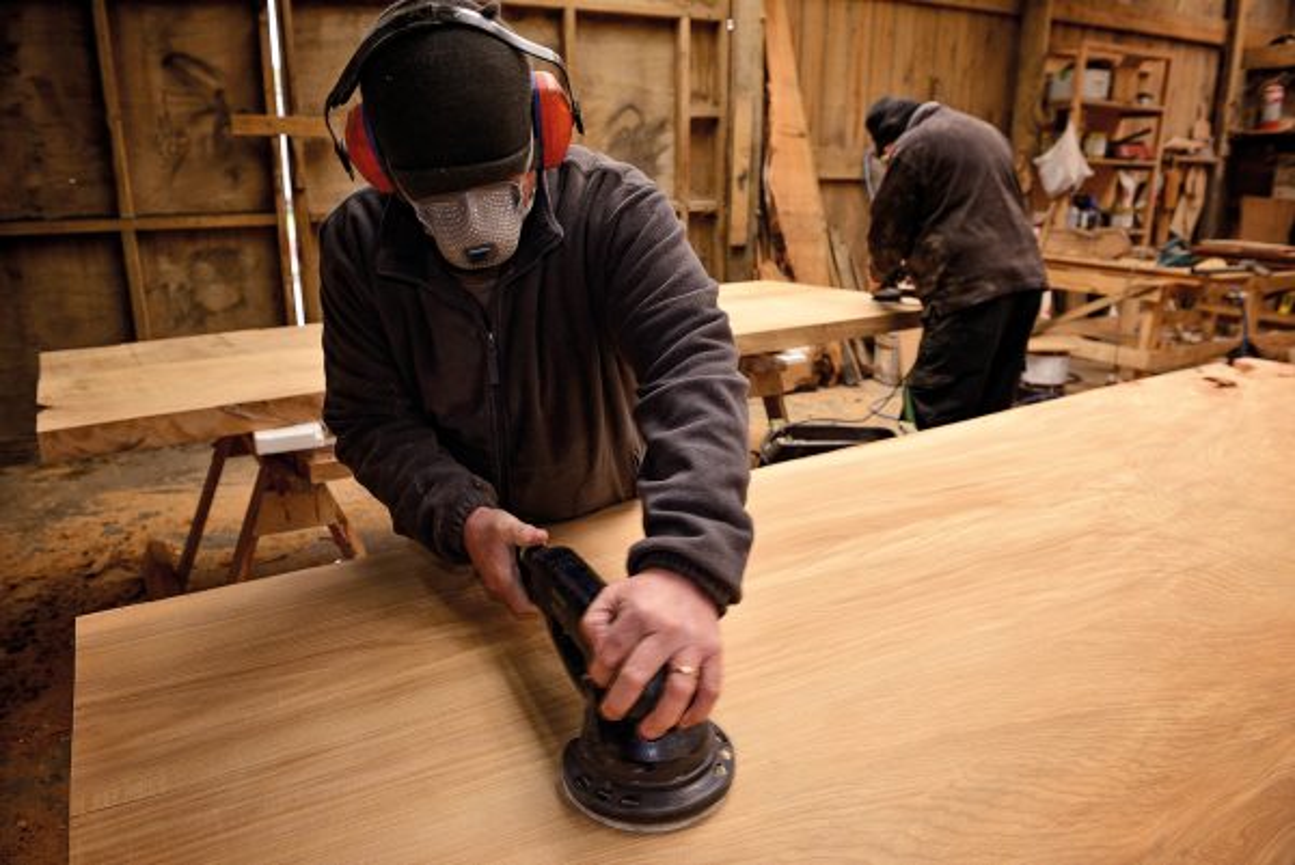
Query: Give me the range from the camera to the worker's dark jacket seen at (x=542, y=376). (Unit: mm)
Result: It's roughly 1547 mm from the lens.
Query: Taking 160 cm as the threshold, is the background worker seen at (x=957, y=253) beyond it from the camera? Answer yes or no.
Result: yes
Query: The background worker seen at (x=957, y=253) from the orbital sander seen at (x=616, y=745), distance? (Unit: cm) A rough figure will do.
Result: 249 cm or so.
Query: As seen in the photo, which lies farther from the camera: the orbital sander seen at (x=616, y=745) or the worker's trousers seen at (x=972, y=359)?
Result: The worker's trousers lies farther out.
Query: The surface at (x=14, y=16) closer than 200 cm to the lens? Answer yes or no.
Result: no
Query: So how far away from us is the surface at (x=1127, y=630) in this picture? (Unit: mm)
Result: 1275 mm.
